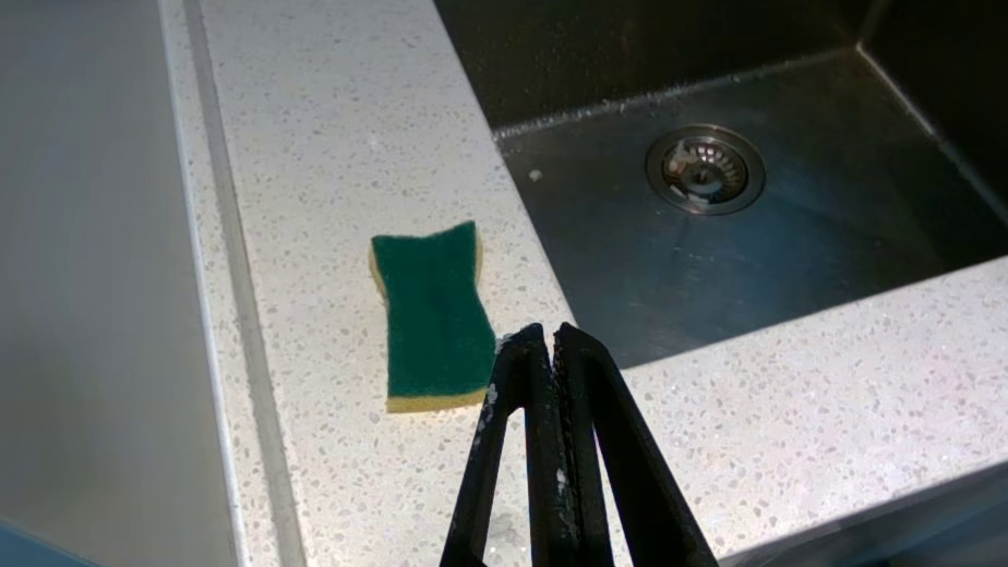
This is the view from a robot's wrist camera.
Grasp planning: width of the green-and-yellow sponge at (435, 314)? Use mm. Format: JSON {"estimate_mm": 50}
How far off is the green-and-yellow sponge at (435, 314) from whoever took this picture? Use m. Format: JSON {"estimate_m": 0.361}
